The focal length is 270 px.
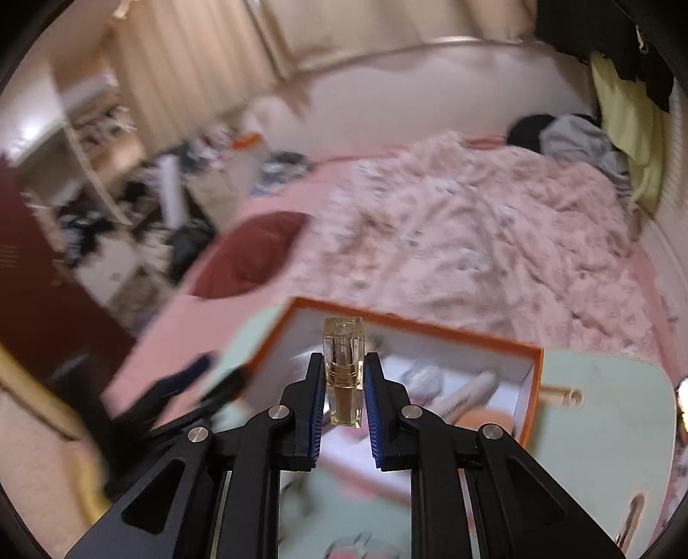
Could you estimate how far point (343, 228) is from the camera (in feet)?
2.552

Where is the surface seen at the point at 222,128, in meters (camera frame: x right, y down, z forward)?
(-0.833, -1.134, 1.431)

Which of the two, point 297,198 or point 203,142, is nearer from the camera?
point 297,198

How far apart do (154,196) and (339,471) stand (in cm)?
224.7

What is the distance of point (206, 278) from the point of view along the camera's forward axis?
2.898 ft

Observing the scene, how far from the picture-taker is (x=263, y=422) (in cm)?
7.2

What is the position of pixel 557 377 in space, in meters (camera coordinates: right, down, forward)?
(0.207, 0.082, 0.184)

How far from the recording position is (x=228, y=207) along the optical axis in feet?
4.703

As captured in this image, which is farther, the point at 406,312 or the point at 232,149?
the point at 232,149

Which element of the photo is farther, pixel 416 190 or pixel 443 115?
pixel 443 115

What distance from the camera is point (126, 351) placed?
1.277m

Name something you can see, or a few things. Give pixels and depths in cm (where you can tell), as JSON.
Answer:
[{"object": "orange box", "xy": [430, 331], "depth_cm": 21.7}, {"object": "small clear perfume bottle", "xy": [343, 340]}]

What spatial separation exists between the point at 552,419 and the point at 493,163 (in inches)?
36.48

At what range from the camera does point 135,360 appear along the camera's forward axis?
795 mm

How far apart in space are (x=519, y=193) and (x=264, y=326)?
0.769m

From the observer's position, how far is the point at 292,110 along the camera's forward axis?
1237mm

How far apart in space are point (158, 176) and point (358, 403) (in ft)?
7.623

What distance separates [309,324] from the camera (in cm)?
29.6
